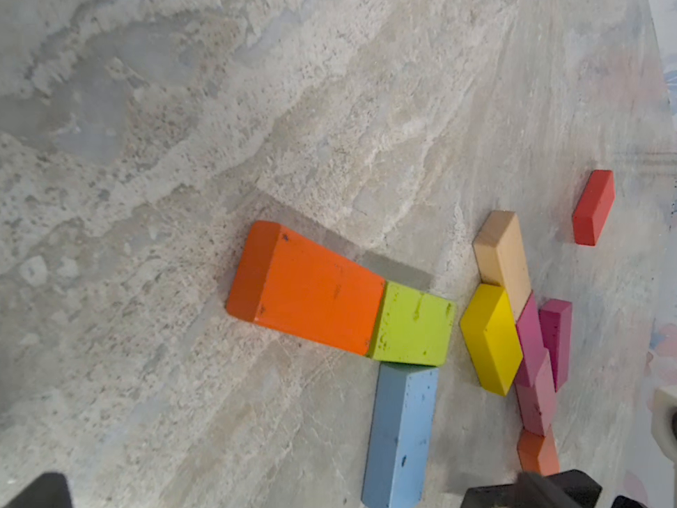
(1) how much do we translate the arm in the plane normal to the approach direction to target the orange block @ column 299, row 291
(Unit: inches) Format: JSON Positive means right and up.
Solution: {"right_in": 0.1, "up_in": 0.2}
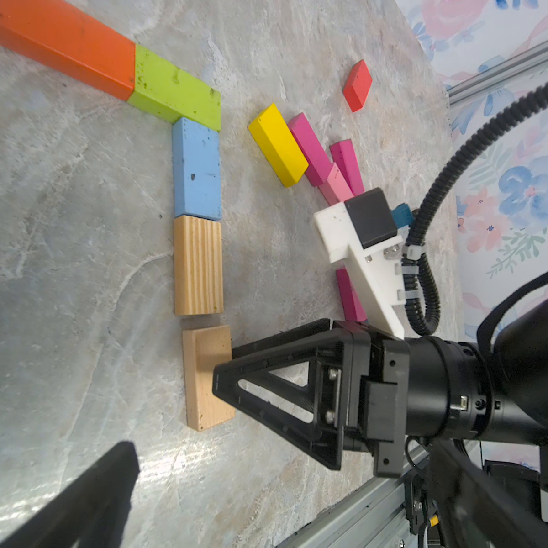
(2) how much do we translate the arm in the plane normal to the approach direction to target the yellow block @ column 271, row 132
(Unit: inches) Format: JSON Use signs: + is right and up.
Solution: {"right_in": -0.4, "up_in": 2.9}
